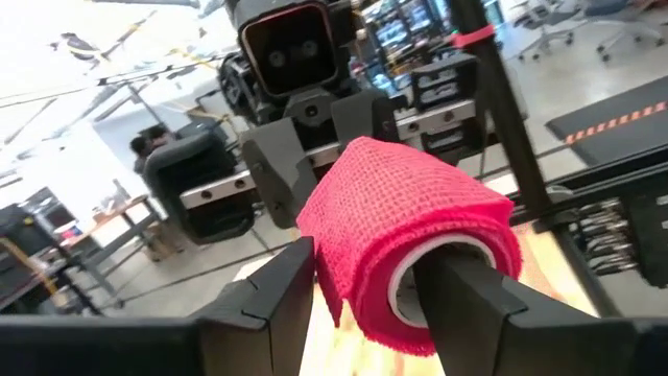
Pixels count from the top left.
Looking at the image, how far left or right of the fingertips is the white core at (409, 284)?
Right by 0.4 inches
